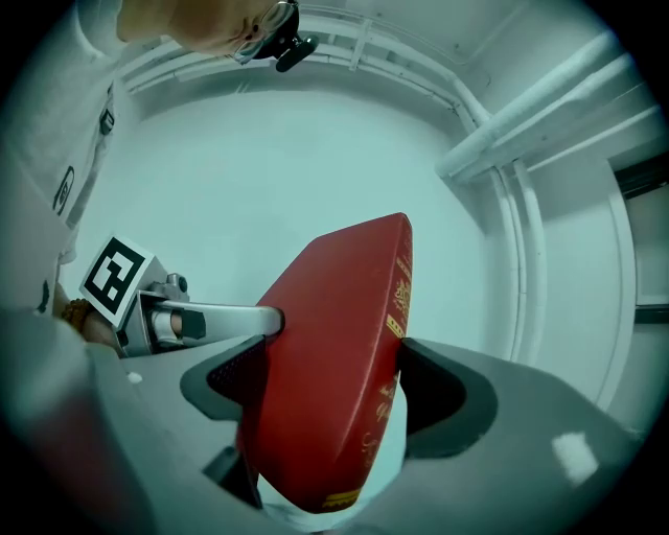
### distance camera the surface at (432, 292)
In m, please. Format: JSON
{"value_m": 0.910}

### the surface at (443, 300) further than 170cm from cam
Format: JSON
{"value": false}

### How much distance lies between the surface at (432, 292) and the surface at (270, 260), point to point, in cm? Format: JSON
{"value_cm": 97.7}

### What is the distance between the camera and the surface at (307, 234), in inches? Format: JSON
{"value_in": 31.2}

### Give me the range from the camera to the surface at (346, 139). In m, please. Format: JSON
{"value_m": 0.893}

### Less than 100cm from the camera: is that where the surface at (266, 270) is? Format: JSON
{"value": true}

